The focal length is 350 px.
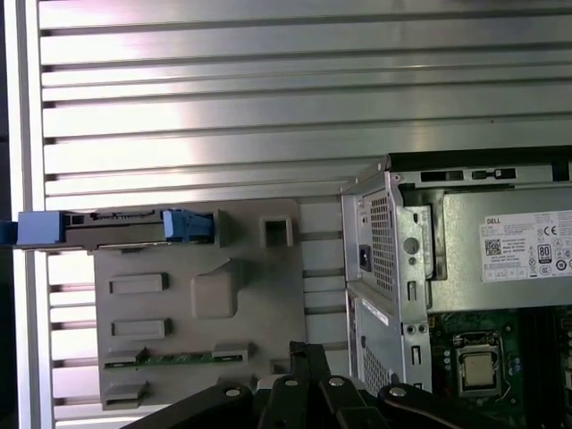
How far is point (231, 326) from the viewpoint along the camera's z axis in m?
0.37

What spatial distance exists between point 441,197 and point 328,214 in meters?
0.17

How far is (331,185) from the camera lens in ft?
1.26

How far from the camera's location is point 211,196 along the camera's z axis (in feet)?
1.25

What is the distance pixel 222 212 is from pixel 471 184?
230 mm

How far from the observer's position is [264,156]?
0.38m

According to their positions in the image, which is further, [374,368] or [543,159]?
[374,368]

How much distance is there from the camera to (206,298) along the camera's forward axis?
23.4cm

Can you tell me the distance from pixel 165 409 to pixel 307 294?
0.967 ft

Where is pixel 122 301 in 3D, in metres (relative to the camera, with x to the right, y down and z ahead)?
(-0.170, 0.086, 0.366)

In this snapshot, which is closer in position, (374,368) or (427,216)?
(427,216)

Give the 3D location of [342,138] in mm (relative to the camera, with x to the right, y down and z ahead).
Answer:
(62, -87, 387)

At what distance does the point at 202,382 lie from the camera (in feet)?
1.20

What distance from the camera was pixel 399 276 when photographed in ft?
0.69

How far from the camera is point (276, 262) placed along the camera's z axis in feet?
1.23

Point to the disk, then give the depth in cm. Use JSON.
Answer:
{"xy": [126, 228], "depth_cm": 22.4}

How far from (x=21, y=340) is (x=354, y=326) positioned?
1.142 ft

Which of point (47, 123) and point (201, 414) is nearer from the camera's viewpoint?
point (201, 414)
